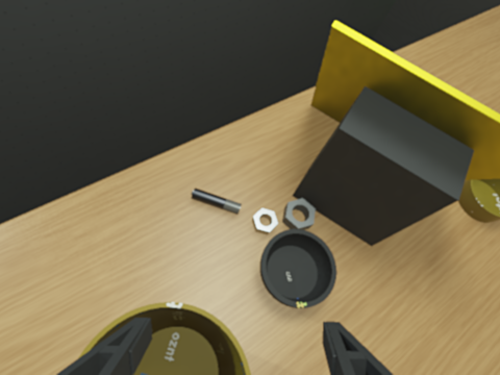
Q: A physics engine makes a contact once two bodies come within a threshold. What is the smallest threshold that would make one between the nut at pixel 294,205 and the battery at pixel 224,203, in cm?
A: 4.0 cm
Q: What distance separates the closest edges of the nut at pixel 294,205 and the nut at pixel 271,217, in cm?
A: 0.8 cm
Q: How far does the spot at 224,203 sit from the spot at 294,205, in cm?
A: 6.2 cm
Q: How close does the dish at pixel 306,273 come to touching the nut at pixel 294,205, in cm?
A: 0.5 cm
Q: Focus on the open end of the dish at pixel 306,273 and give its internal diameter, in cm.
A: 5.5 cm
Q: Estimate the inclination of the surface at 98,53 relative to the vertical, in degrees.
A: 0 deg
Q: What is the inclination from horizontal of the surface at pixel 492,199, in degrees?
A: 1 deg
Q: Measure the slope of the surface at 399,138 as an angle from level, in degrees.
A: 0 deg
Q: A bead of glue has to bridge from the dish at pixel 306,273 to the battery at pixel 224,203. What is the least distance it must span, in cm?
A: 3.8 cm
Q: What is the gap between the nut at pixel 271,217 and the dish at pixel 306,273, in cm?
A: 0.8 cm
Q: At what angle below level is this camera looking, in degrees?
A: 63 deg
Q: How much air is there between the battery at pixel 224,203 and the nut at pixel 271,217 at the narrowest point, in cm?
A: 1.3 cm
